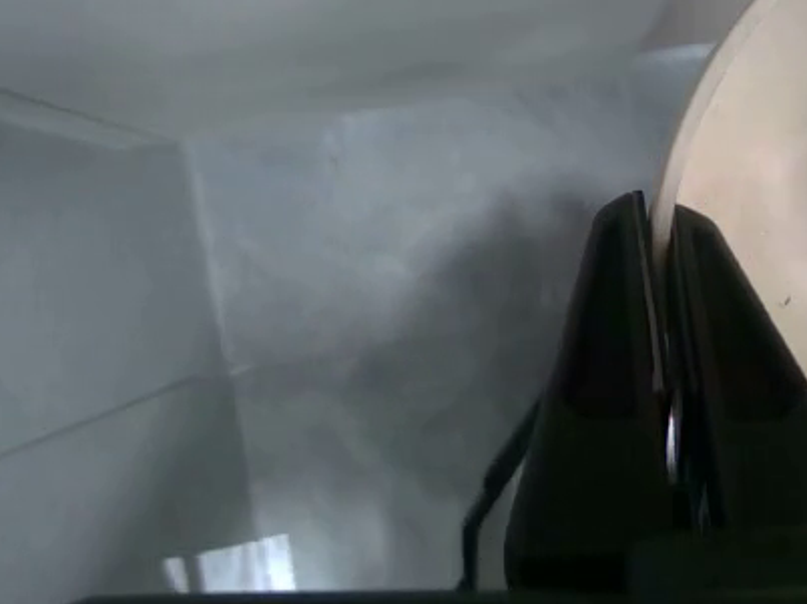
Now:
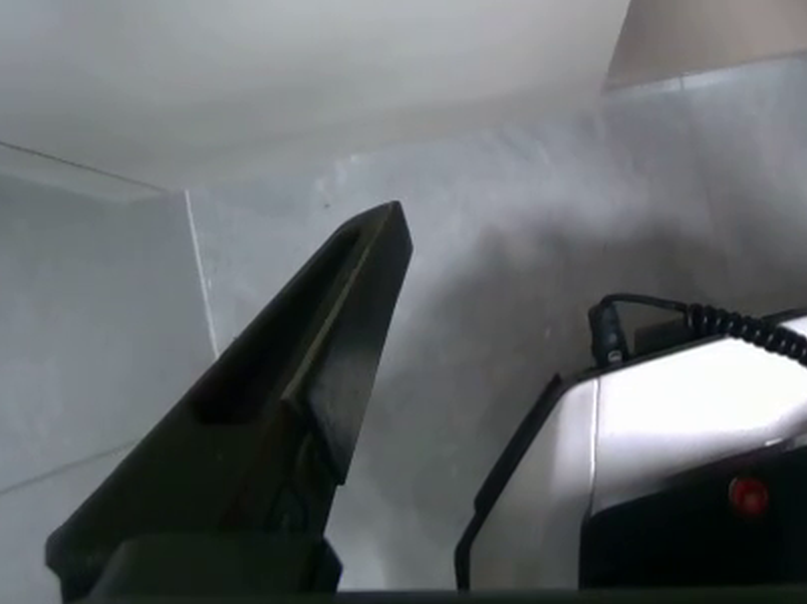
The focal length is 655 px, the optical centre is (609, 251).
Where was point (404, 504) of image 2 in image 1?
[406, 466]
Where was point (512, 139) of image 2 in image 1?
[532, 100]
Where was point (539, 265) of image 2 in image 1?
[553, 233]
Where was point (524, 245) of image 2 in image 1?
[539, 210]
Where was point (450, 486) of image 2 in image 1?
[453, 451]
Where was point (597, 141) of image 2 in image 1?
[620, 106]
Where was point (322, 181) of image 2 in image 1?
[331, 135]
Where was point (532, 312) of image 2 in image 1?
[544, 280]
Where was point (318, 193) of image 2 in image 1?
[326, 147]
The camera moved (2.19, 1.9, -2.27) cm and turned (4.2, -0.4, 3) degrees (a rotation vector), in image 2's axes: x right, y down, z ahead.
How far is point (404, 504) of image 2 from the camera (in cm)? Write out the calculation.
In image 1: (406, 466)
Lens distortion: small
Without the rotation = (406, 466) rotated by (-4.2, 0.4, -3) degrees = (418, 531)
Shift in y = 531 - 504 = 27 px
Pixels from centre = 531 - 251 = 280 px
Depth = (focal length × move down - pixels from centre × move ahead) / shift = (655 × 1.9 - 280 × (-2.27)) / 27 = (1244.5 - (-635.6)) / 27 = 1880.1 / 27 = 69.6 cm
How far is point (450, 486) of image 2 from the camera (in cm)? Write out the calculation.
In image 1: (453, 451)
Lens distortion: small
Without the rotation = (453, 451) rotated by (-4.2, 0.4, -3) degrees = (466, 512)
Shift in y = 512 - 486 = 26 px
Pixels from centre = 512 - 251 = 261 px
Depth = (focal length × move down - pixels from centre × move ahead) / shift = (655 × 1.9 - 261 × (-2.27)) / 26 = (1244.5 - (-592.47)) / 26 = 1836.97 / 26 = 70.7 cm
